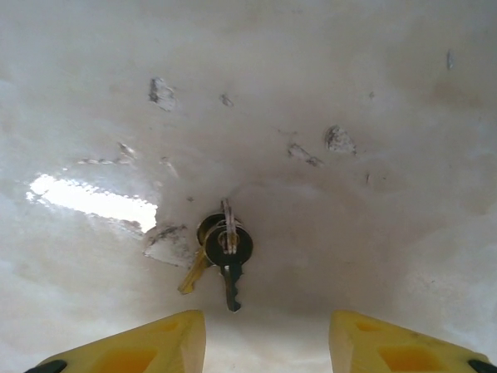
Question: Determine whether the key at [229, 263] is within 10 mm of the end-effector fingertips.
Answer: No

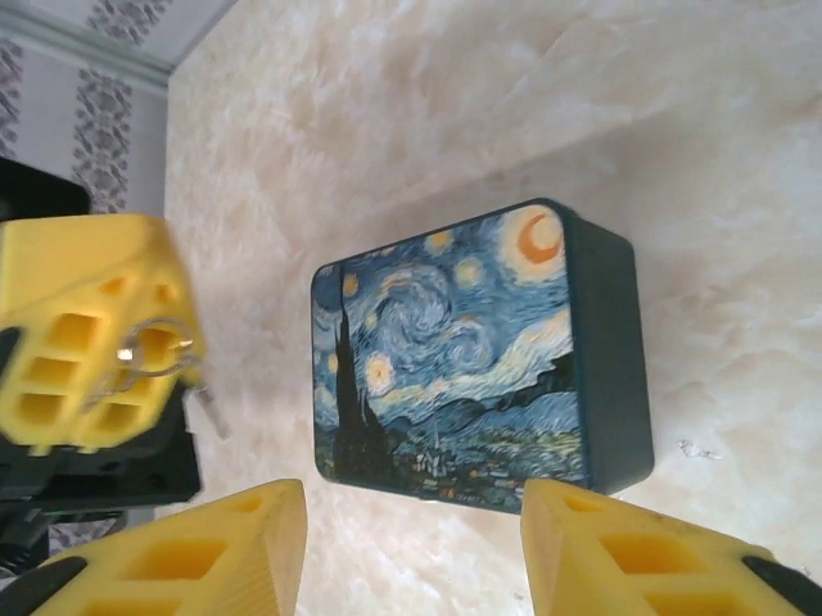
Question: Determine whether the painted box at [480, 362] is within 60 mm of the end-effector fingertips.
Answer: No

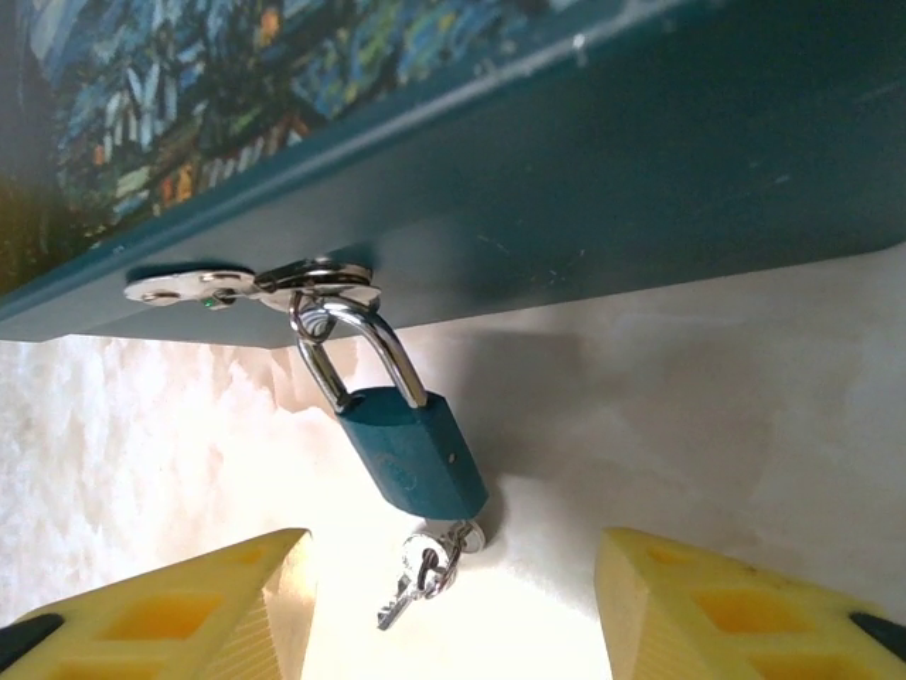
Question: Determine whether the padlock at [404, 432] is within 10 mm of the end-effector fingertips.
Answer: No

